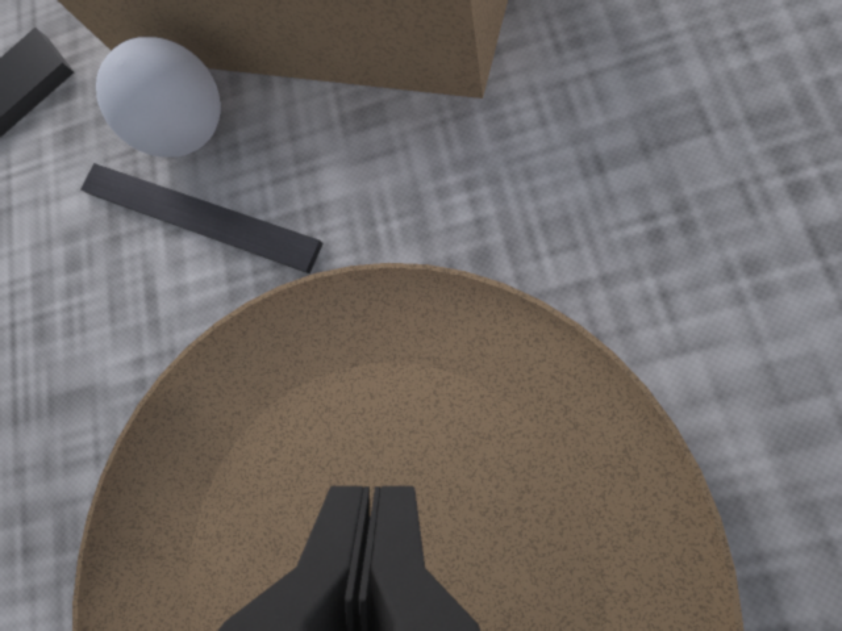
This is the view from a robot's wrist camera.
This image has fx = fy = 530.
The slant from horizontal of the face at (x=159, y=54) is 37°.
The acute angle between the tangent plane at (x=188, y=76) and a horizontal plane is 62°.
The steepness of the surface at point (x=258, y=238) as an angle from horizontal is 0°.
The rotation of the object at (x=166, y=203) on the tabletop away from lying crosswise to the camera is 22°.
